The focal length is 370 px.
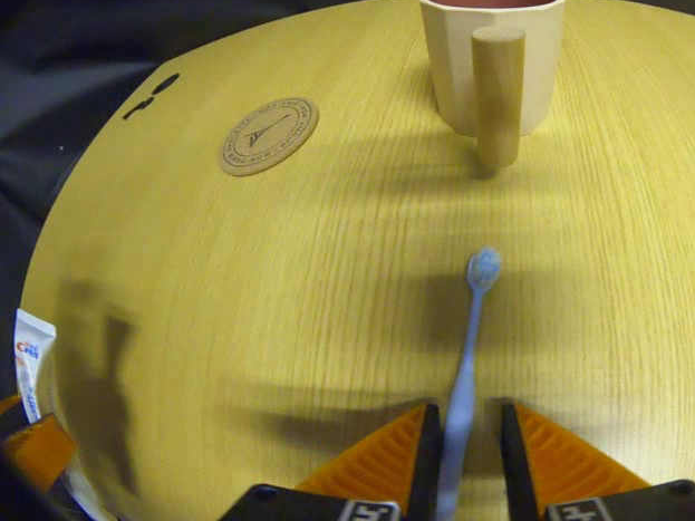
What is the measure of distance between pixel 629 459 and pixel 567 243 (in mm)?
129

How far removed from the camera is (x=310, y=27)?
1.266 feet

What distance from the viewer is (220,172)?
279 millimetres

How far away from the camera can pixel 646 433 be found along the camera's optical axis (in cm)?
10.2

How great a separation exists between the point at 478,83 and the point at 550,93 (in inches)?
3.52

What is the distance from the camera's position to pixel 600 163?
168mm

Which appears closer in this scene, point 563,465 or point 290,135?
point 563,465

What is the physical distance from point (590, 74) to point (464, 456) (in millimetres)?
316

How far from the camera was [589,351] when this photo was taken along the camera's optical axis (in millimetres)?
131

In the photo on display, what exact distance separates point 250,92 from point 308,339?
0.969 ft

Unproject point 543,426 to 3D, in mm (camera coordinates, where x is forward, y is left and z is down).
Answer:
(106, -67, 72)

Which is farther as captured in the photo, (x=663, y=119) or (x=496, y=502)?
(x=663, y=119)

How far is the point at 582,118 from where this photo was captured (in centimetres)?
18.7

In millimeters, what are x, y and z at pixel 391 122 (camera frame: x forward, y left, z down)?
(239, -26, -111)

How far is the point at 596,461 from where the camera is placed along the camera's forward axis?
0.07 m

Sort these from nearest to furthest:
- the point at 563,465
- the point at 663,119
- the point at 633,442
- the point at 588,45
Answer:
the point at 563,465, the point at 633,442, the point at 663,119, the point at 588,45

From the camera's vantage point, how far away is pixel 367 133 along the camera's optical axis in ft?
0.79
